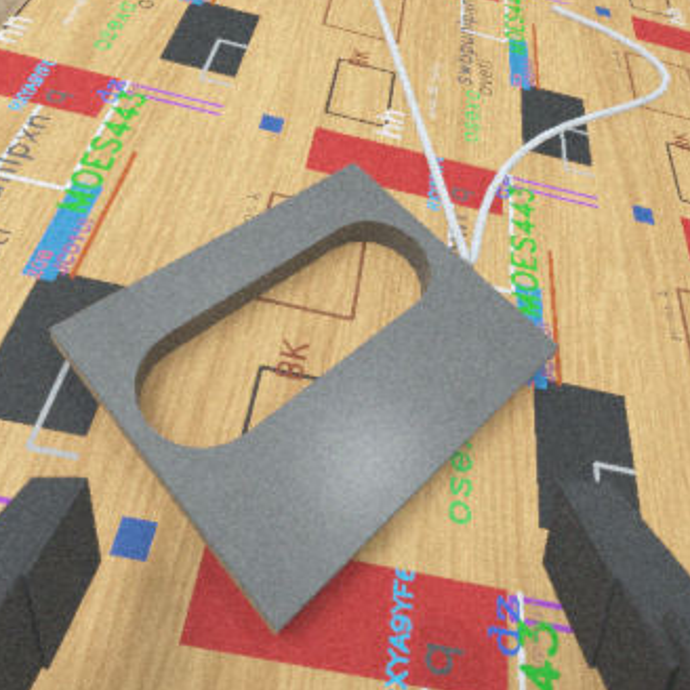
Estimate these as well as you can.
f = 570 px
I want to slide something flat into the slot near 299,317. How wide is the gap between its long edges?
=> 3.6cm.
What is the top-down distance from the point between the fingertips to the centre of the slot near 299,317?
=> 6.4cm.
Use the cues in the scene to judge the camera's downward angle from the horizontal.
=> 60 deg.
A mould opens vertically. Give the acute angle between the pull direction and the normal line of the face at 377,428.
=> 0 deg.
